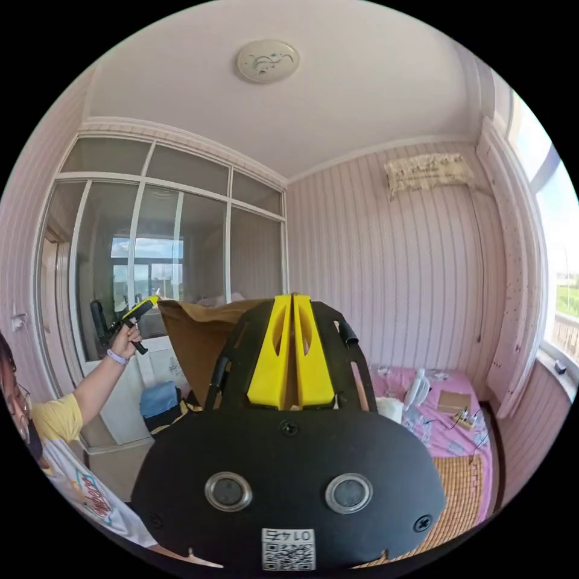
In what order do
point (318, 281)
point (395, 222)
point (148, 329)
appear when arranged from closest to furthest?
point (148, 329) < point (395, 222) < point (318, 281)

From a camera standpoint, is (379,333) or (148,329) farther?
(379,333)

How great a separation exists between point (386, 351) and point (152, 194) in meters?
2.799

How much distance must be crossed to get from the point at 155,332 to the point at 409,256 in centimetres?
248.3

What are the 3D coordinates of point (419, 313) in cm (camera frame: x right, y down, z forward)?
(128.7, 18.2, 140.1)

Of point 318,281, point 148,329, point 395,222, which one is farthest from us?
point 318,281

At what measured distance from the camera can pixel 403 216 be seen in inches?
55.28

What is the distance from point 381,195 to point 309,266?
1.212 meters

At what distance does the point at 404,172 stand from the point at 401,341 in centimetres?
177.6

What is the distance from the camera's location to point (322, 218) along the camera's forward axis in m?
1.969

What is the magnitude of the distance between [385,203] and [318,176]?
1.016 metres

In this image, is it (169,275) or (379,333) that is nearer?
(169,275)

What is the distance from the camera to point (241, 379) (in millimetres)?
64

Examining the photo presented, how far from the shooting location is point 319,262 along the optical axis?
2.035 m

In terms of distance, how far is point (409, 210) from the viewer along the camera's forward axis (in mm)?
1354

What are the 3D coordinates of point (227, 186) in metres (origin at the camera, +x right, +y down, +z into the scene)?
(-0.736, -1.260, 1.649)

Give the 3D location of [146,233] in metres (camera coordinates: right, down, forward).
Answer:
(-1.261, -0.546, 1.102)

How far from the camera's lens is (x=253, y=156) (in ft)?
5.506

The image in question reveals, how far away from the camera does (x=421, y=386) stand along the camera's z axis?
86.7 centimetres

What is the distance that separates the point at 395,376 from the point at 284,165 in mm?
2856

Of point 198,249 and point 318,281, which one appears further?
point 318,281

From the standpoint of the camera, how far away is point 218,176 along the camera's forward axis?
60.76 inches

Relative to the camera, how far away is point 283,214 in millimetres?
2289
